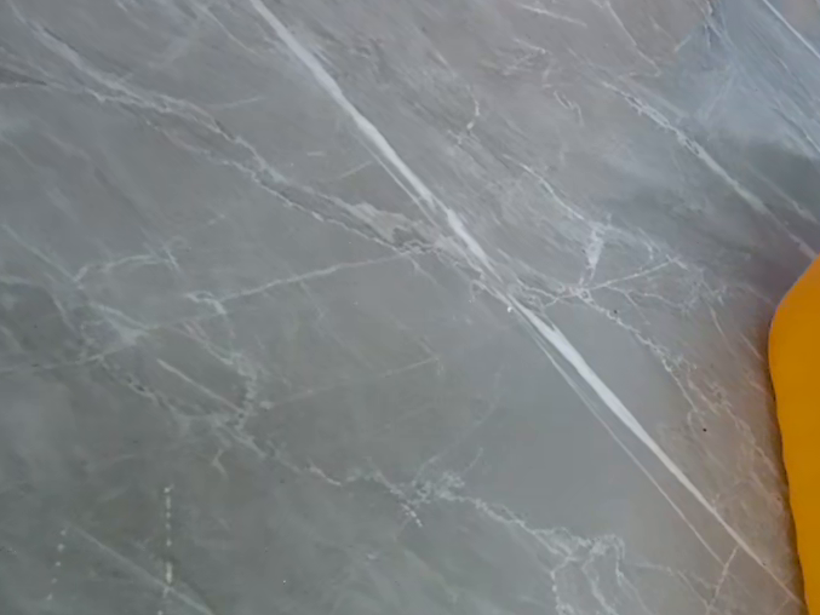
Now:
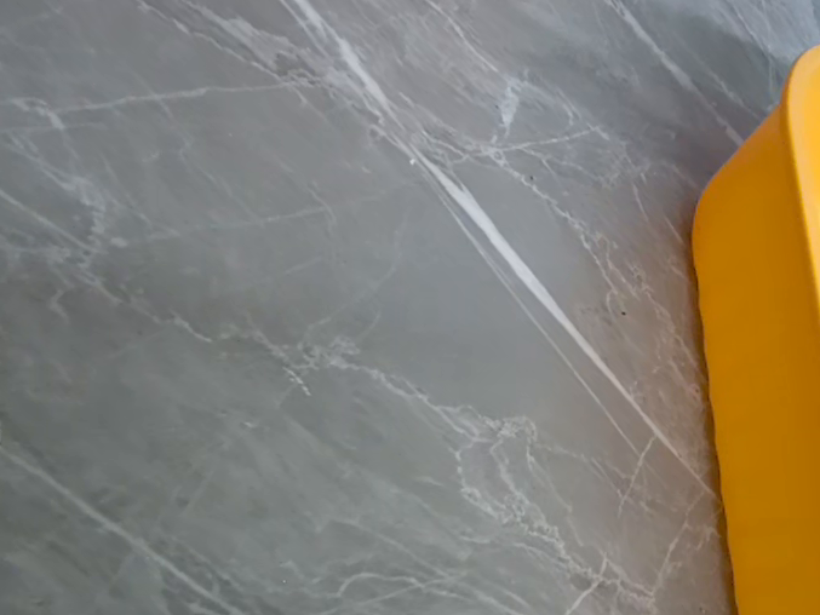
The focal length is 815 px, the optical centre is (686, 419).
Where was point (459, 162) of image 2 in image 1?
[551, 305]
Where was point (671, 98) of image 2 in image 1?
[745, 223]
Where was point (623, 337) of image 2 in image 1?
[704, 452]
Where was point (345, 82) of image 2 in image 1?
[451, 246]
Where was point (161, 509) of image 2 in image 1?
out of view
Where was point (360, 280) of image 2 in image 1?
[465, 419]
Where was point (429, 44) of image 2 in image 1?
[523, 203]
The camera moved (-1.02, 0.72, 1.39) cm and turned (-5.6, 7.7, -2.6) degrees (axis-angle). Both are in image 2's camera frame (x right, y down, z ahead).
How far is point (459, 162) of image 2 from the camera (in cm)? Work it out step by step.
Match in image 1: (551, 305)
Lens distortion: small, but non-square pixels can throw off triangulation
Estimated depth ≈ 23.8 cm
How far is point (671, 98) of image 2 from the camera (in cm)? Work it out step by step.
Match in image 1: (745, 223)
Lens distortion: small, but non-square pixels can throw off triangulation
Estimated depth ≈ 30.8 cm
